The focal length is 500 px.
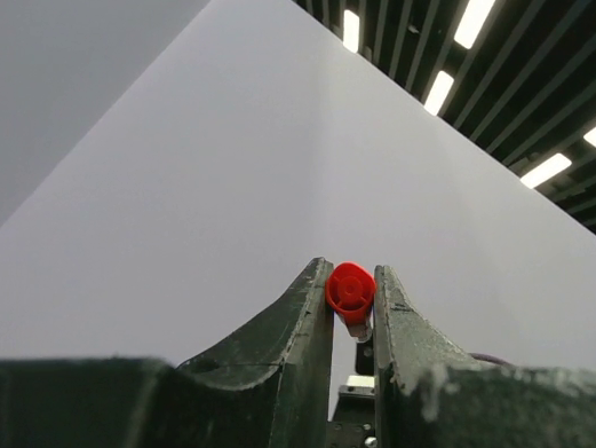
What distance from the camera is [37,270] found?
89.9 centimetres

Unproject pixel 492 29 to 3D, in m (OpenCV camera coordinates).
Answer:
(1.025, -1.029, 2.475)

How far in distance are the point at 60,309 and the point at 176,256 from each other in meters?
0.206

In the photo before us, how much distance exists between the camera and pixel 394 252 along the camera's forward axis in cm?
86.4

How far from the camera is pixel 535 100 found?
2.564 m

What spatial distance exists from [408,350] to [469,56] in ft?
9.685

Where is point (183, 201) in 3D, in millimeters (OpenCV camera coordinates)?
(-195, -40, 902)

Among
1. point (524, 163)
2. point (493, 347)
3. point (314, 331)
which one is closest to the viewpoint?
point (314, 331)

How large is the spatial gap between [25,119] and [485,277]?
2.556 feet

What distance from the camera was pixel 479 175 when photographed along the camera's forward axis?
892mm

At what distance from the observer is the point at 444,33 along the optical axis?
281.0 centimetres

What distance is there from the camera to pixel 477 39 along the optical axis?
8.323 ft

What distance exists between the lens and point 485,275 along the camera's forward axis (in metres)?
0.849

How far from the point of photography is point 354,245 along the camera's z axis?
87.0 centimetres

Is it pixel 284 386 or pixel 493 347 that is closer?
pixel 284 386

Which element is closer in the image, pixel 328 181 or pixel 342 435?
pixel 342 435

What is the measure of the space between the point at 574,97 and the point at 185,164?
2226 mm

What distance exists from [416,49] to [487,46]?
1.960 ft

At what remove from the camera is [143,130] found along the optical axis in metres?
0.930

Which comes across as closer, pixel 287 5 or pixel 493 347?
pixel 493 347

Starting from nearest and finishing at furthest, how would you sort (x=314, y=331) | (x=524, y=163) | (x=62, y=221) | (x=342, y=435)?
(x=314, y=331) < (x=342, y=435) < (x=62, y=221) < (x=524, y=163)

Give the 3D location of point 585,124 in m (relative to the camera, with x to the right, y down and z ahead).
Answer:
(1.516, -0.527, 2.416)

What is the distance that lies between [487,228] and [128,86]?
0.697 metres
